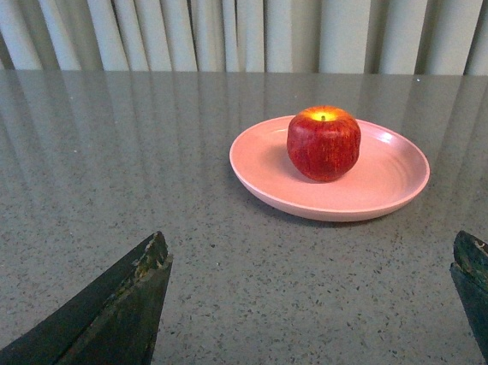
Question: Where would the shallow pink plate at [389, 176] land, top or bottom, once the image is given a quarter-turn clockwise?
Answer: bottom

Question: If the camera pans steadily, which direction, right or left, makes the apple drop out of view soonest?
Answer: left

Question: For a narrow frame that holds only half the photo, left or right, which half should go in so the apple is included?
Answer: right

